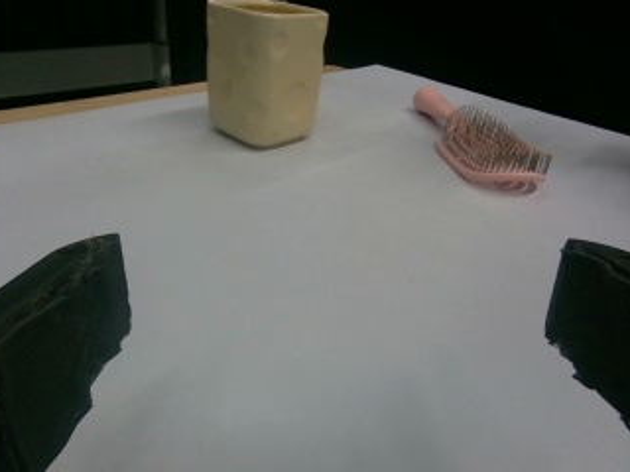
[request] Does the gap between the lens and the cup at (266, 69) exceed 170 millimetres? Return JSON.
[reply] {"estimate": true}
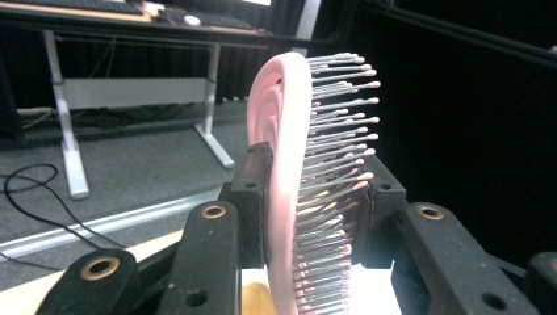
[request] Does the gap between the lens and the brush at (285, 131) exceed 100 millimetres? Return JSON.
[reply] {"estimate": false}
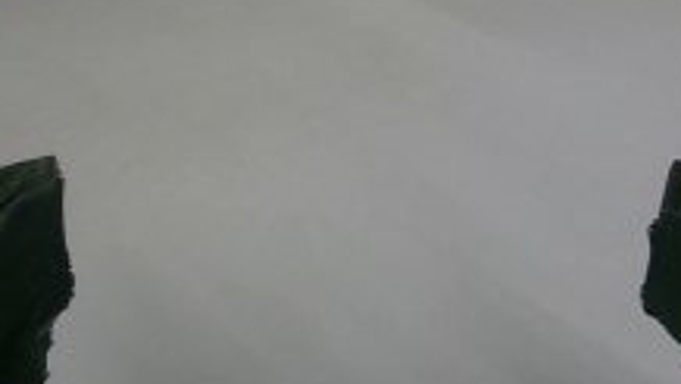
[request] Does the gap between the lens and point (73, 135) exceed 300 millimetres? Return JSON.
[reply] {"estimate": false}
